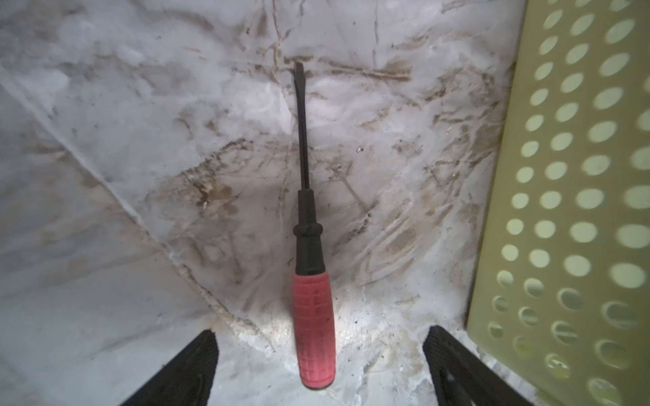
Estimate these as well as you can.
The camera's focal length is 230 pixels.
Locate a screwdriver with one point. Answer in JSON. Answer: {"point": [308, 224]}
